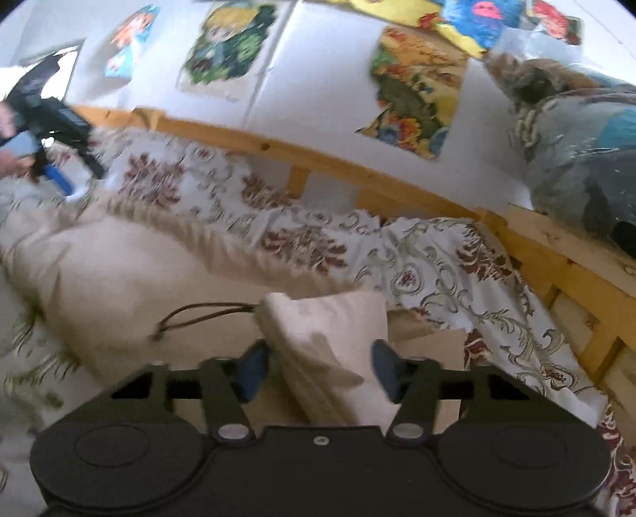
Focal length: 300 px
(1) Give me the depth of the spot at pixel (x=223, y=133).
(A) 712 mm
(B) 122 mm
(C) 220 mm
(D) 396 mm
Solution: A
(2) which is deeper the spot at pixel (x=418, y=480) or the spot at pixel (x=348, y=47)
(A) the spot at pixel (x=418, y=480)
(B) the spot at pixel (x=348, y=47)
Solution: B
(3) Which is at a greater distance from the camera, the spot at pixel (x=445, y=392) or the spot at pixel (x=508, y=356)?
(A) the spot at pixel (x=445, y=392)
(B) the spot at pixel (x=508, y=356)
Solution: B
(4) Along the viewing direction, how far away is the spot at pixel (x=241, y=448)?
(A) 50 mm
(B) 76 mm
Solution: A
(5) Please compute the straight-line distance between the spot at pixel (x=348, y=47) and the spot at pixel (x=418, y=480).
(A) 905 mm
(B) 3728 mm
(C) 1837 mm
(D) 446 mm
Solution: A
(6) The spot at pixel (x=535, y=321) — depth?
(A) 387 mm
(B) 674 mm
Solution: A
